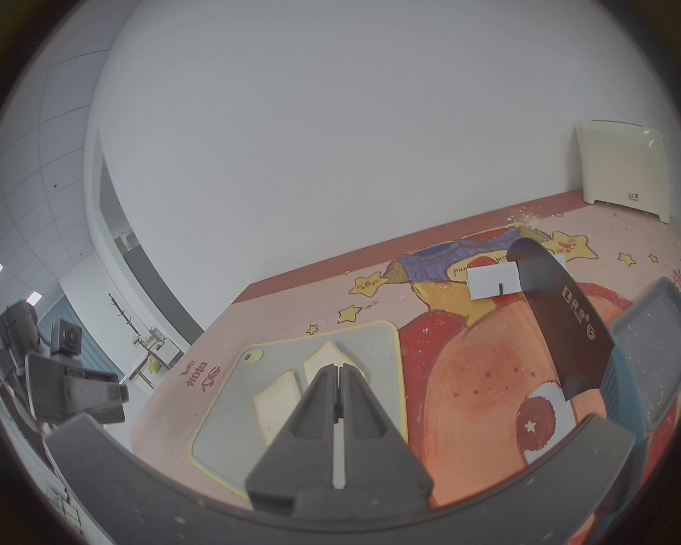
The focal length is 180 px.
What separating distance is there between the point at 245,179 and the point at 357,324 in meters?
0.429

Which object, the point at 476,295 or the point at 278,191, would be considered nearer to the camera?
the point at 476,295

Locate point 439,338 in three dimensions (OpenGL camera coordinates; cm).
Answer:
(11.0, -7.1, -17.8)

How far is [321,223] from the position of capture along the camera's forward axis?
44.0cm

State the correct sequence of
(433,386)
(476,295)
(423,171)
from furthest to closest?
(423,171)
(476,295)
(433,386)

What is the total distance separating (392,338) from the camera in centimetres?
20.4

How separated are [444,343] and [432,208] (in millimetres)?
293

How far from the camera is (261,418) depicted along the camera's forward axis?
18.5 centimetres

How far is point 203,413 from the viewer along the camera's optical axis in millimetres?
222

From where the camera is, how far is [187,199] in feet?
1.549

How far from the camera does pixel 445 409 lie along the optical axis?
123 millimetres

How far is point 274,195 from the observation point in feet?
1.357

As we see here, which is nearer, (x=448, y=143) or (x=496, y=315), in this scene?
(x=496, y=315)

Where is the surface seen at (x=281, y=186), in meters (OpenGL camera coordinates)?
(-0.136, 0.204, -0.396)

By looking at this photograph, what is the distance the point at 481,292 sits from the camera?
0.173 metres

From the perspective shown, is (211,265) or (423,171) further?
(211,265)

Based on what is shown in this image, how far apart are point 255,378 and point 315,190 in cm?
38.5

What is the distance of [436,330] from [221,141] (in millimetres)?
577

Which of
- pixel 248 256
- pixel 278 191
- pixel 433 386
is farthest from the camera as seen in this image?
pixel 248 256

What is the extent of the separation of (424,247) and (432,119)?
0.238 m

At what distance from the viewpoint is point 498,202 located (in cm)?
29.9

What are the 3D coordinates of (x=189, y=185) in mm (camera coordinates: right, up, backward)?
(-464, 274, -435)

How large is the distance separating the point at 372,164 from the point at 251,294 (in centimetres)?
46.0
